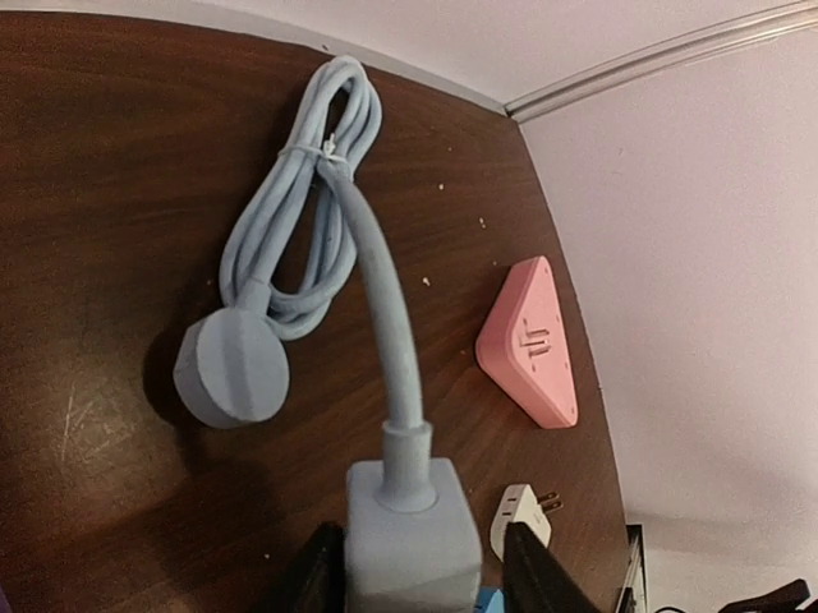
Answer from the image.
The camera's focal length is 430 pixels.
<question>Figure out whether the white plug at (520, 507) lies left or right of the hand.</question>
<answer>right</answer>
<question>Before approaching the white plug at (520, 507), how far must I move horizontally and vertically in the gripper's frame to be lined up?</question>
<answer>right by 68 mm / down by 148 mm</answer>
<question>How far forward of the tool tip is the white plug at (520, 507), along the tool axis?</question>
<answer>about 136 mm</answer>
